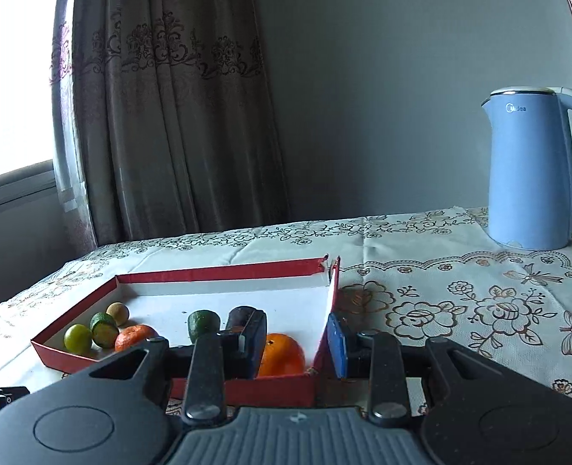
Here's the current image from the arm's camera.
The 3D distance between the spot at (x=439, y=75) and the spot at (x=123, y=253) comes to 106.1 centimeters.
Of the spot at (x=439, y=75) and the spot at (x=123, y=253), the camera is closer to the spot at (x=123, y=253).
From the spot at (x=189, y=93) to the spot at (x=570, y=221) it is 108.4 centimeters.
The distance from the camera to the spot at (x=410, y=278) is 35.2 centimeters.
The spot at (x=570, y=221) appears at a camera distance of 32.1 centimeters.
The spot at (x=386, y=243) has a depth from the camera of 47.2 centimeters.
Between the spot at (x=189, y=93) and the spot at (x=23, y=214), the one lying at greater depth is the spot at (x=189, y=93).
